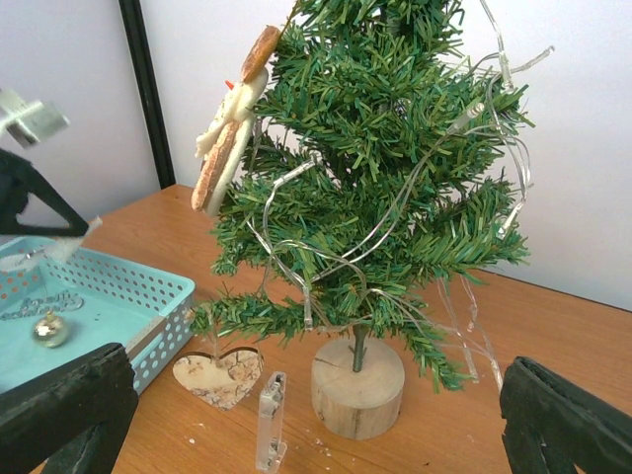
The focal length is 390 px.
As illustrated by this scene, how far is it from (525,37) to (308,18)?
15.28 inches

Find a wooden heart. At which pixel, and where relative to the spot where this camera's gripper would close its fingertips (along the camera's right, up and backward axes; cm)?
[219,377], offset (-8.4, -9.0, -23.5)

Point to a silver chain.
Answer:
[44,304]

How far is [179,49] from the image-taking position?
0.77 metres

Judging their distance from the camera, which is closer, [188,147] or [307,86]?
[307,86]

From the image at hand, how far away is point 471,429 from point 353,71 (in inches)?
14.20

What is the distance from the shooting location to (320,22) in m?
0.22

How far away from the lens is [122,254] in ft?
2.17

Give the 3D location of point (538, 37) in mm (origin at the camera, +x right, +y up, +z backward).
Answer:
(278, 247, -476)

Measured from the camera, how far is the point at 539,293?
22.56 inches

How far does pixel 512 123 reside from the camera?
238 mm

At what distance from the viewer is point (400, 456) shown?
1.196 ft

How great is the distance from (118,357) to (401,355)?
0.43 meters

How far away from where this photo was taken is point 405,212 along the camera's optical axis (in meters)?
0.24

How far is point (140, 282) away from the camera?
0.50 metres

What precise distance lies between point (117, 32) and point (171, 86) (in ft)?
0.46

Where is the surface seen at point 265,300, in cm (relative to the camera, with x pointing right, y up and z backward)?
(-3.3, -4.3, -25.4)

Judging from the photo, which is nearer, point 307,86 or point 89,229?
point 307,86

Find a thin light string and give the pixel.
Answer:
(479, 109)

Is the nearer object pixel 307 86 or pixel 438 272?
pixel 307 86
